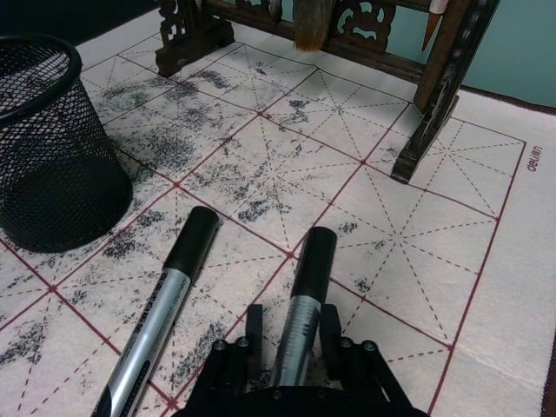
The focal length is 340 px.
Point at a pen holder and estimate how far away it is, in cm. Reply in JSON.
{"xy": [52, 156], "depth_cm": 17.5}
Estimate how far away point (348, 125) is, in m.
0.29
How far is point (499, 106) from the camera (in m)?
0.31
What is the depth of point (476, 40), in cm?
20.3
